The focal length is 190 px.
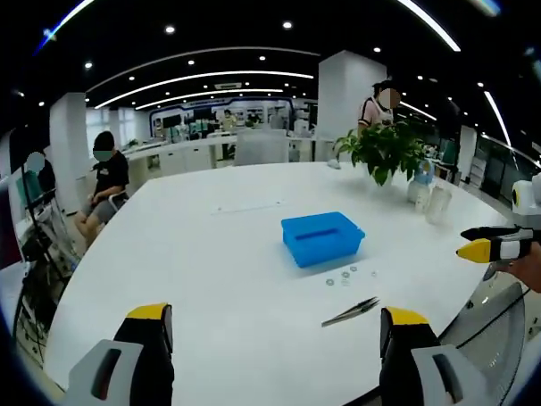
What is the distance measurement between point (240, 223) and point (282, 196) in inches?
9.30

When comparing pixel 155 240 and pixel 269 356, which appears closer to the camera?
pixel 269 356

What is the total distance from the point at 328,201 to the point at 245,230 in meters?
0.34

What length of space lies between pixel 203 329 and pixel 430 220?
785 mm

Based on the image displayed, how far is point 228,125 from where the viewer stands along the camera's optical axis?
476.4 centimetres

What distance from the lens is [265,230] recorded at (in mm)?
515

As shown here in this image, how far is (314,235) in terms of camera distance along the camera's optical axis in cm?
48.5

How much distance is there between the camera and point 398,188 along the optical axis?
2.744 ft

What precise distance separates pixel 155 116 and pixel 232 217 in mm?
5864

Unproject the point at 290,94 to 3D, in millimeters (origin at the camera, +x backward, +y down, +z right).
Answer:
(-4842, -3195, 555)

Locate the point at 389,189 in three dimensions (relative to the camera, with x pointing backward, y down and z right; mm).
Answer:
(-814, -76, 598)

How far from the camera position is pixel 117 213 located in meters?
0.62

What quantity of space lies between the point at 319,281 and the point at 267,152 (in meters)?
1.42

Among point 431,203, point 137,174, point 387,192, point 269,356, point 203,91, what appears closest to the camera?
point 269,356

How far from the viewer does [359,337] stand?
0.726 feet

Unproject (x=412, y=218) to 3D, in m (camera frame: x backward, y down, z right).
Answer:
(-0.563, 0.049, 0.536)

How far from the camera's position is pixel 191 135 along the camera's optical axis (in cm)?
464.1

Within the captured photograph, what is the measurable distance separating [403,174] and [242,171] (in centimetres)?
112.3

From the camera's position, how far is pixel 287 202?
2.232 ft

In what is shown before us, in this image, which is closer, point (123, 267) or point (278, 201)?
point (123, 267)

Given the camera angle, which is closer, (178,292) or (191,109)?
(178,292)

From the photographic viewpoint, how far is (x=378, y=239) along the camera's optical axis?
1.507 feet

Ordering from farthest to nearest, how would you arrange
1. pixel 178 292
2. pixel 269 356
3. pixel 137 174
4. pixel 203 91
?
pixel 203 91
pixel 137 174
pixel 178 292
pixel 269 356
